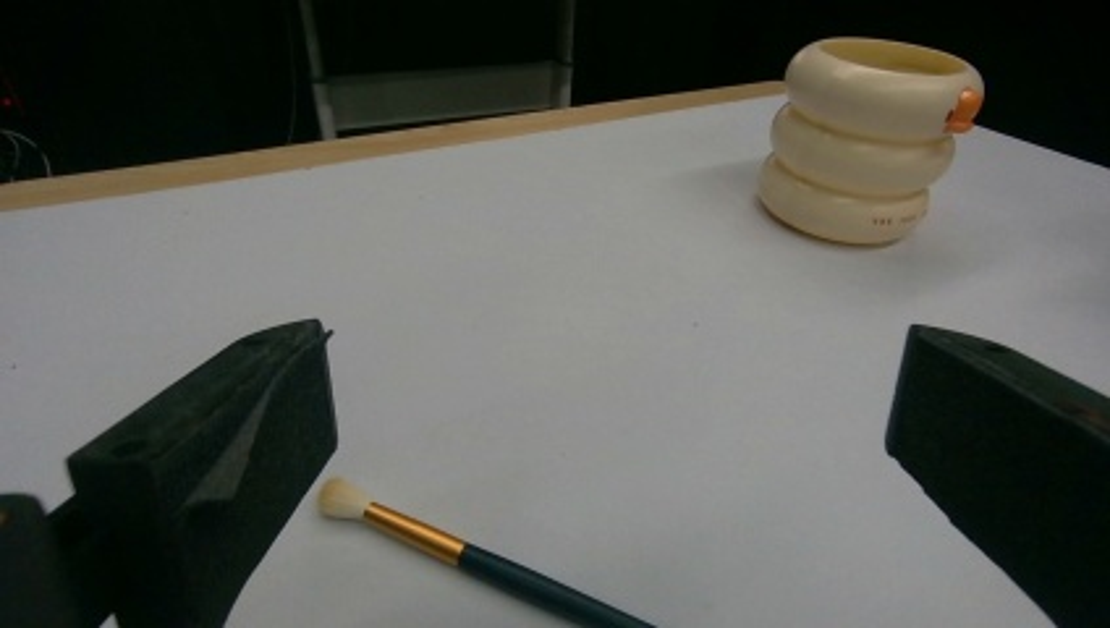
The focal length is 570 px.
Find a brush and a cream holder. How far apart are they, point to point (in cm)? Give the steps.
Brush: pixel (344, 503), depth ≈ 18.5 cm
Cream holder: pixel (883, 95), depth ≈ 29.1 cm
Difference across the image ≈ 29.5 cm
Depth difference = 29.1 − 18.5 = 10.6 cm
Straight-line distance = √(difference across the image² + depth difference²) = √(29.5² + 10.6²) = 31.3 cm
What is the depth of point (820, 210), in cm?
33.7
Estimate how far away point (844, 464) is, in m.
0.216
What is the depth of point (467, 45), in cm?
170.4
